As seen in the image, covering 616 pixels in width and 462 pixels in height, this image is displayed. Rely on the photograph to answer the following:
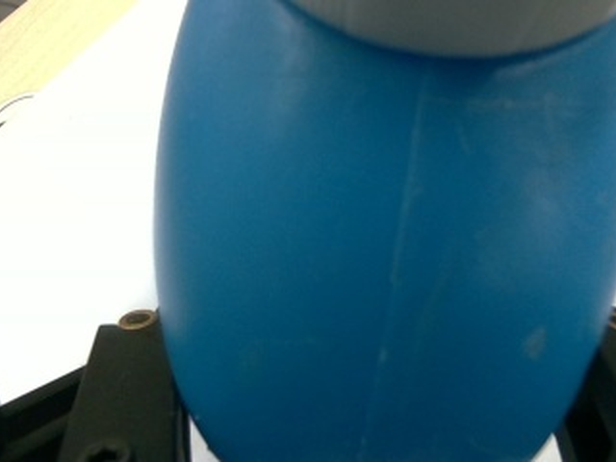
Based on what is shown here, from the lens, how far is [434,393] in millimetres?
56

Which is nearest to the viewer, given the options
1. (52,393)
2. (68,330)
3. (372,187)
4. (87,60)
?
(372,187)

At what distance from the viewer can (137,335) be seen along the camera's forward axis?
7.8 cm

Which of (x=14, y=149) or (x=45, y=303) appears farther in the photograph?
(x=14, y=149)

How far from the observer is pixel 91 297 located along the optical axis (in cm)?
20.0

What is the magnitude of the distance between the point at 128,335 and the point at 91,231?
15.6 cm

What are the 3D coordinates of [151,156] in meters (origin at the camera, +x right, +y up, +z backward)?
(-0.086, 0.041, -0.228)

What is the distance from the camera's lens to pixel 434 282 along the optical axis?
52 mm

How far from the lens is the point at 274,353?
57 mm

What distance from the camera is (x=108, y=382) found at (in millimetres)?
65

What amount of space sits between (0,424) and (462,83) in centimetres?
8.2

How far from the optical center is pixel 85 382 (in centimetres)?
6.5

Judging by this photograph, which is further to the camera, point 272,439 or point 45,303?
point 45,303

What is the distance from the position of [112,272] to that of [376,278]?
0.185 metres

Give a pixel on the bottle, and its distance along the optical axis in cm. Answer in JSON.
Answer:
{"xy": [401, 241], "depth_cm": 5.1}

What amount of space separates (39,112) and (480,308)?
27.0 centimetres

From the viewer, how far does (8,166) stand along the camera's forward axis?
227mm

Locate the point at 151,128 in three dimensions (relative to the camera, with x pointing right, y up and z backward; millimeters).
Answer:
(-88, 58, -235)
